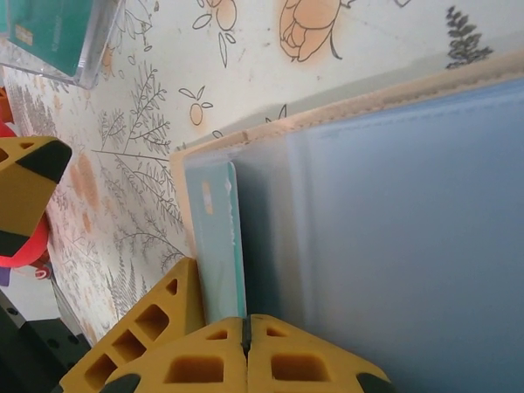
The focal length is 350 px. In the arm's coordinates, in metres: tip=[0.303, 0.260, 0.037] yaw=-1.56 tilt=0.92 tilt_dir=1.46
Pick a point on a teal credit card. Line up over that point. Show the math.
Teal credit card: at (212, 181)
Spot straight below the gripper: (294, 309)
Error right in the image ~ -0.032 m
Error up in the image ~ 0.034 m
Image right, in the arm's axes = (cos(yaw), sin(yaw)) = (cos(-1.56), sin(-1.56)) = (0.011, -1.000)
Image up, in the arm's axes = (-sin(yaw), cos(yaw)) = (1.000, 0.011)
Move = error right * image right + error up * image up = -0.032 * (0.011, -1.000) + 0.034 * (1.000, 0.011) = (0.034, 0.032) m
New position = tip + move = (0.303, 0.260) + (0.034, 0.032) = (0.337, 0.292) m
Distance to move = sqrt(0.034**2 + 0.032**2) = 0.047 m
Lined up already (within 0.02 m)? 0.047 >= 0.02, so no
